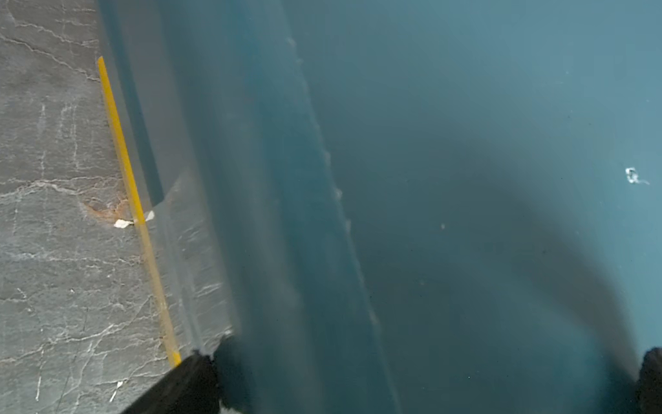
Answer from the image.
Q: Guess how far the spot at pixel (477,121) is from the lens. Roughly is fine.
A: About 8 cm
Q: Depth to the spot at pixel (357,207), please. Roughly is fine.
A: About 8 cm
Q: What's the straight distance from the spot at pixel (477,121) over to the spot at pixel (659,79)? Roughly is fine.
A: About 7 cm
